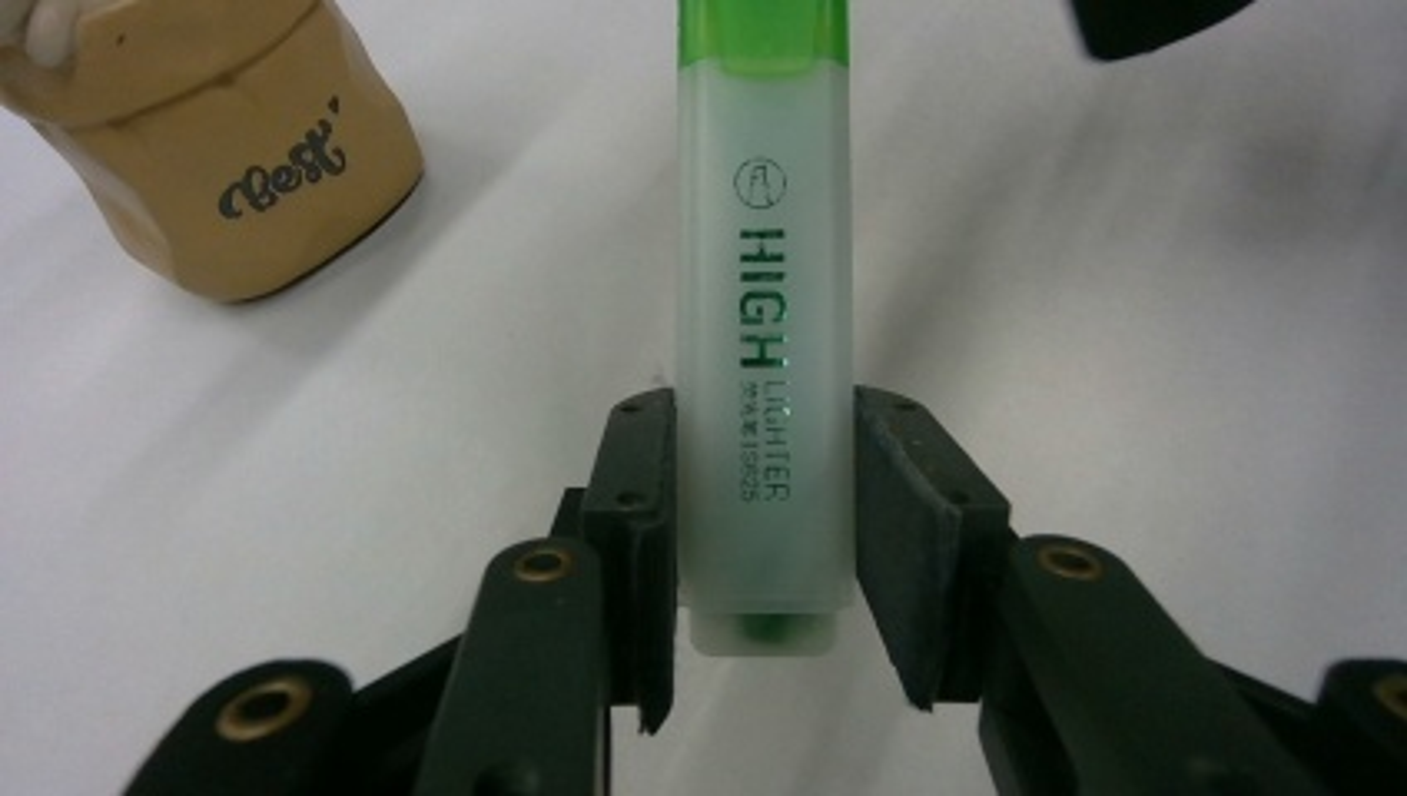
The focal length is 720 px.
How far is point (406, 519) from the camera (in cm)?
16.2
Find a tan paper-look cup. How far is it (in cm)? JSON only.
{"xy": [217, 111], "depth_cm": 16.0}
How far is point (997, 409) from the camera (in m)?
0.157
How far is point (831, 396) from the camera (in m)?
0.080
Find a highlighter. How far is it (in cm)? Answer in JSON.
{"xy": [764, 393], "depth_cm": 7.9}
